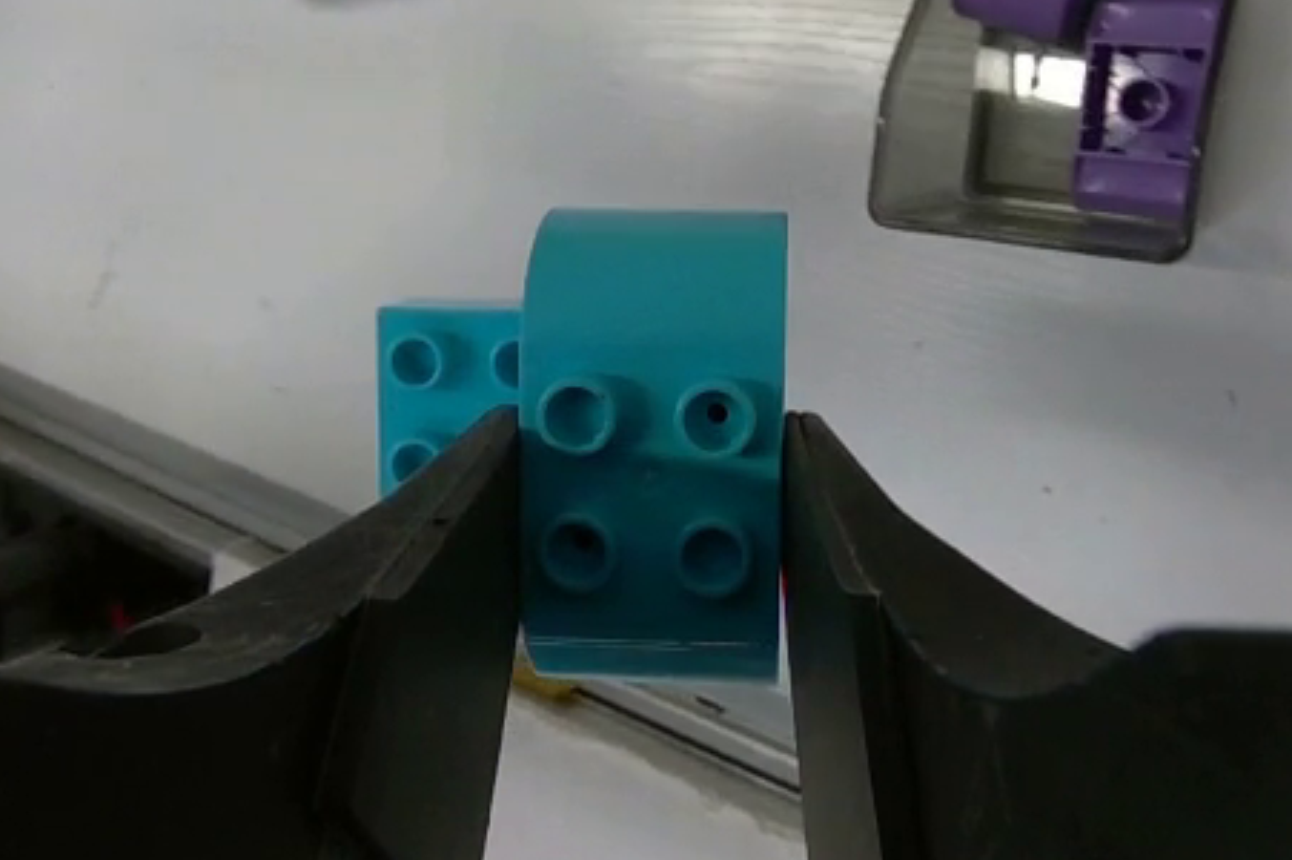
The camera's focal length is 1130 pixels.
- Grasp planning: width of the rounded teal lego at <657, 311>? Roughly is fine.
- ~0.03 m
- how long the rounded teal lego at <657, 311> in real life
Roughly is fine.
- ~0.06 m
